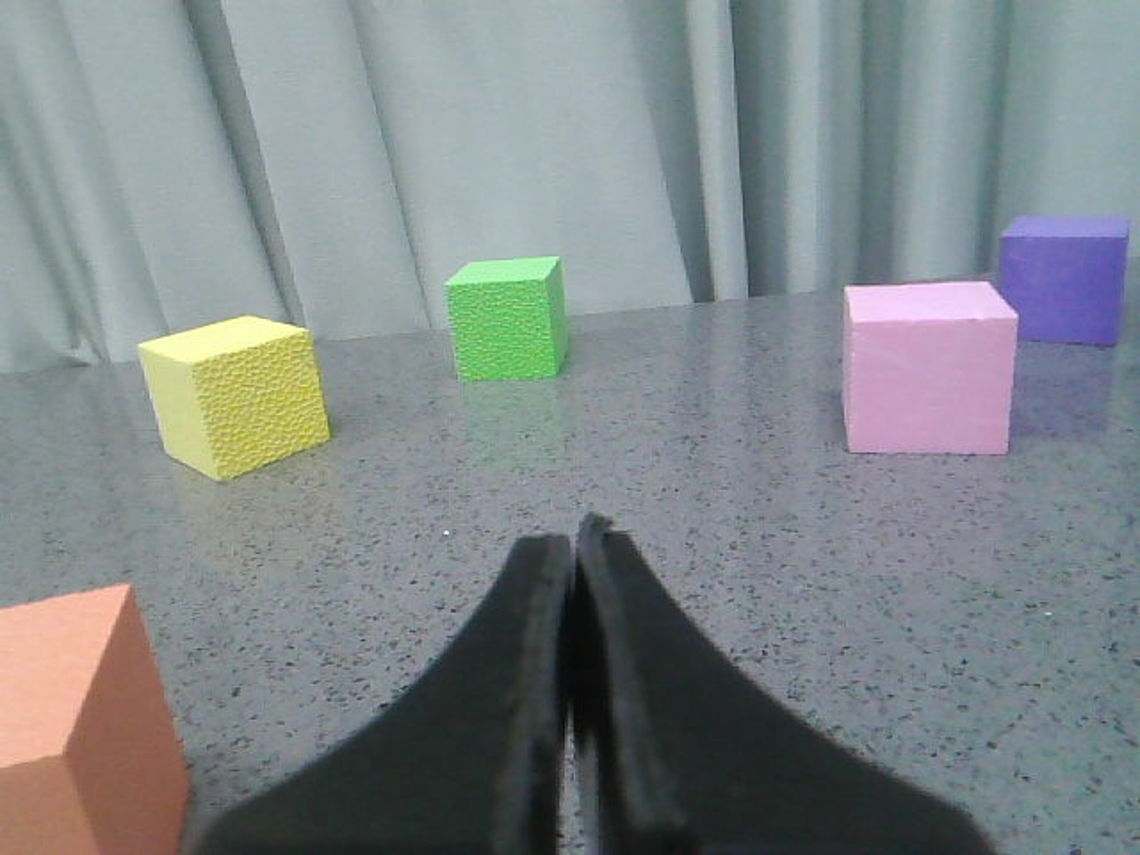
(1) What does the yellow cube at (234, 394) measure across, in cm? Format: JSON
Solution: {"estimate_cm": 8.6}
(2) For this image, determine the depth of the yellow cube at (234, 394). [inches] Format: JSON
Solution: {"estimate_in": 16.2}
